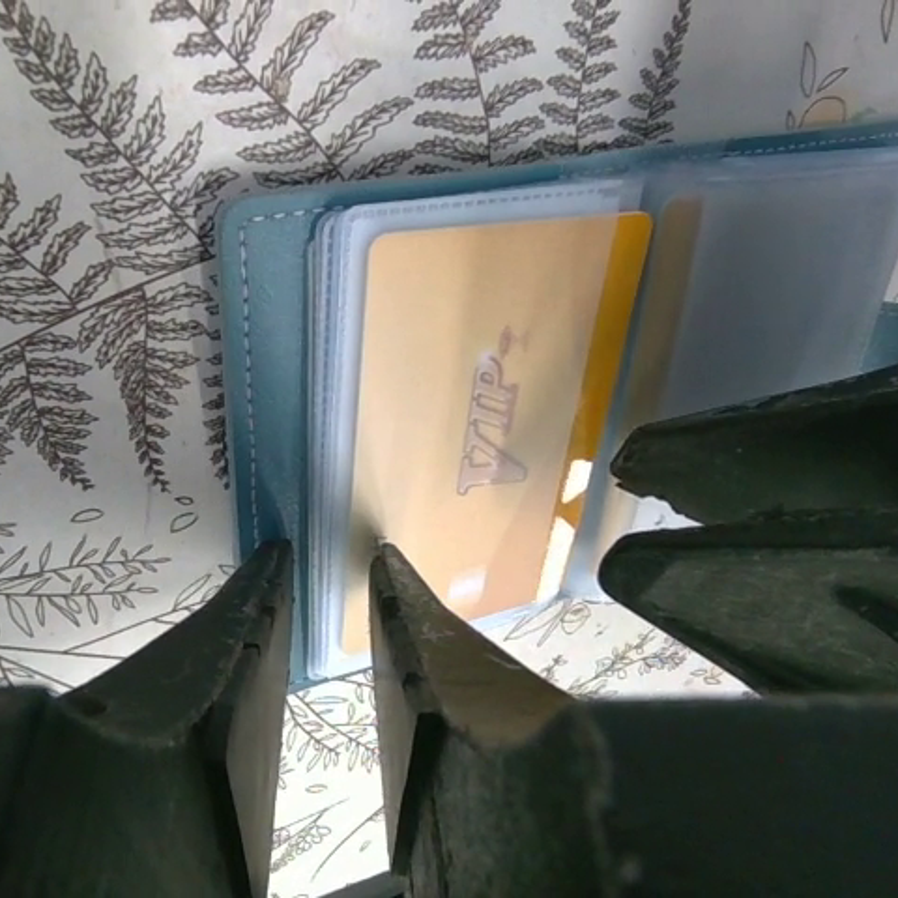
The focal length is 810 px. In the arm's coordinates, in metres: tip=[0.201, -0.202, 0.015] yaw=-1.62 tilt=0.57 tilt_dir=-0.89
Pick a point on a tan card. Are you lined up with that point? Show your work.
Tan card: at (485, 290)
Spot straight below the gripper: (327, 558)
Gap right in the image: about 0.027 m
Gap up in the image: about 0.048 m
Image right, in the arm's axes = (cos(yaw), sin(yaw)) = (cos(-1.62), sin(-1.62)) = (-0.049, -0.999)
Image up, in the arm's axes = (-sin(yaw), cos(yaw)) = (0.999, -0.049)
Move = gap right * image right + gap up * image up = 0.027 * (-0.049, -0.999) + 0.048 * (0.999, -0.049) = (0.047, -0.029) m
Goal = tip + move = (0.201, -0.202) + (0.047, -0.029) = (0.248, -0.231) m
Distance to move = sqrt(0.047^2 + (-0.029)^2) = 0.055 m
Lined up (within 0.02 m)? 0.055 >= 0.02, so no
